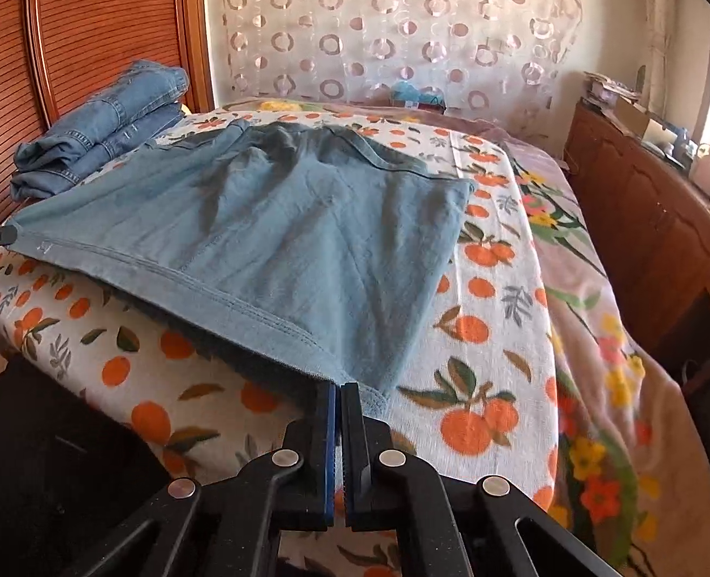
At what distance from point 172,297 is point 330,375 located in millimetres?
91

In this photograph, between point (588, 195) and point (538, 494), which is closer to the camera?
point (538, 494)

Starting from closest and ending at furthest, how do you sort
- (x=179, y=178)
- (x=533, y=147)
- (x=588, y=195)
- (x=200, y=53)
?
(x=179, y=178), (x=533, y=147), (x=588, y=195), (x=200, y=53)

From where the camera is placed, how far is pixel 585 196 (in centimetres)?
150.6

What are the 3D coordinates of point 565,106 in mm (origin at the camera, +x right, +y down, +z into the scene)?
(1364, -1188, 1591)

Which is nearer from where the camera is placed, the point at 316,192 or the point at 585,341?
the point at 316,192

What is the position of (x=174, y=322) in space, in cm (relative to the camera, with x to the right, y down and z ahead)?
(-11.1, 2.0, 18.4)

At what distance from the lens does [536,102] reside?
163.7 cm

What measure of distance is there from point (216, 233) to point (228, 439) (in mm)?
138

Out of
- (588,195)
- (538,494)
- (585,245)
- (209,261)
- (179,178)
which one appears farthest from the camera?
(588,195)

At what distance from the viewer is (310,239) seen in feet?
0.70

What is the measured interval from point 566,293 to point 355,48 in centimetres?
191.9

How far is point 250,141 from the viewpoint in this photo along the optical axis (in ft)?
1.02

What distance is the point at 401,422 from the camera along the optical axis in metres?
0.15

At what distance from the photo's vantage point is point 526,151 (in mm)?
1196

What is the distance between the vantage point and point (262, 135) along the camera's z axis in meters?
0.31

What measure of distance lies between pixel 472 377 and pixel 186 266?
0.18 m

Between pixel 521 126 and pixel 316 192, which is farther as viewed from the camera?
pixel 521 126

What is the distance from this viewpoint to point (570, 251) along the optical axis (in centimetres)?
73.0

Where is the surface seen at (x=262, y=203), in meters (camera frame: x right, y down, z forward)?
(-0.068, -0.064, 0.236)

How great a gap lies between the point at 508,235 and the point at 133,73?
608 mm

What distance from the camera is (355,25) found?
5.213ft

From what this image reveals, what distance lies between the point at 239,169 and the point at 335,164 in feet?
0.28
